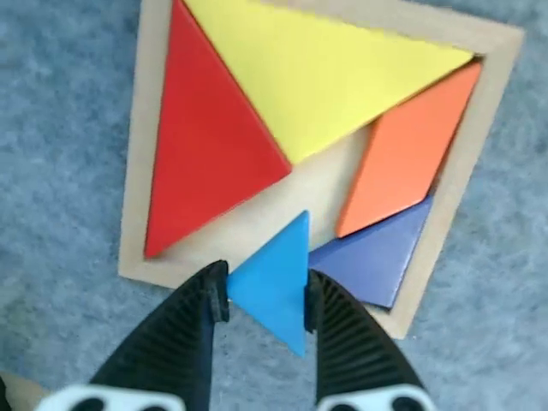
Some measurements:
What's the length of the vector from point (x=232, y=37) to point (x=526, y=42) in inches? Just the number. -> 3.8
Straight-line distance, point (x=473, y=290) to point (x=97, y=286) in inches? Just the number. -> 6.2
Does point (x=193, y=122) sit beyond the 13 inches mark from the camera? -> no
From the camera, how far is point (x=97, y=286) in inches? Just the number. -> 6.6
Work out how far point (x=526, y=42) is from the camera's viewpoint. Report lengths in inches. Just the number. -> 5.0
